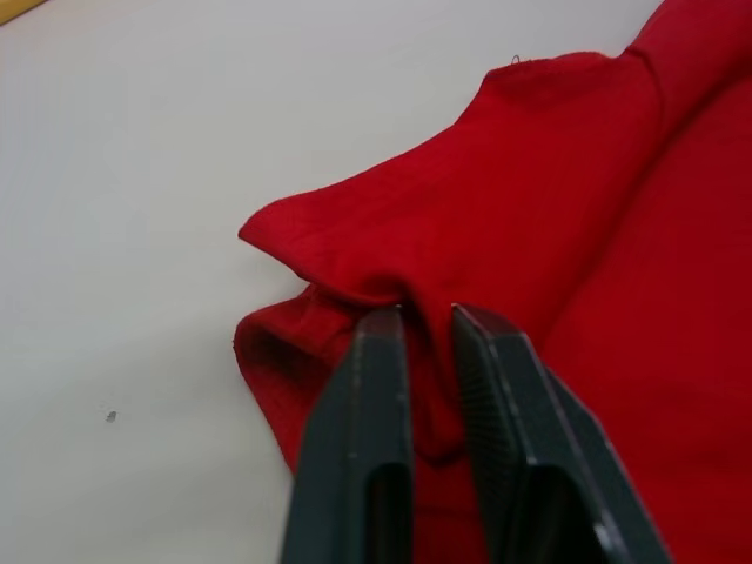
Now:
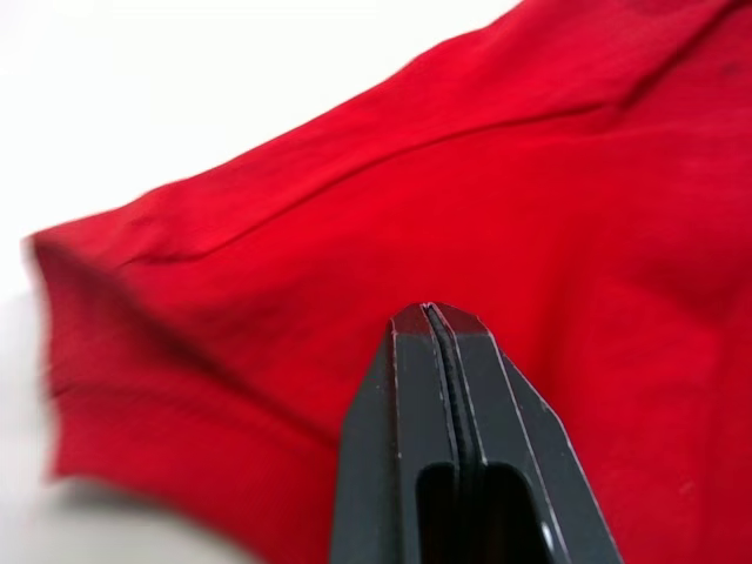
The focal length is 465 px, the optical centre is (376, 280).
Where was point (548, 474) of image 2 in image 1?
on the gripper
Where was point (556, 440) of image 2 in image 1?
on the gripper
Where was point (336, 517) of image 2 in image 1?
on the gripper
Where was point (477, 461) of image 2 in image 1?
on the gripper
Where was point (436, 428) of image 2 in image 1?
on the gripper
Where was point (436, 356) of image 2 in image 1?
on the gripper
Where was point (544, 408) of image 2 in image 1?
on the gripper
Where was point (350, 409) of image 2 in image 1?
on the gripper
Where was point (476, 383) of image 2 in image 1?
on the gripper
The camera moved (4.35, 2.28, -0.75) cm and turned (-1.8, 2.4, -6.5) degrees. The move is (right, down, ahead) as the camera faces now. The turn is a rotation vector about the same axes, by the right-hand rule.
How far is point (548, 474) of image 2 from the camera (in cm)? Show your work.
Match in image 1: it moves with the camera, so can't triangulate
Depth by eye ≈ 5.5 cm
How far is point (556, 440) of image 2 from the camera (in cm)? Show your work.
Match in image 1: it moves with the camera, so can't triangulate
Depth by eye ≈ 6.0 cm
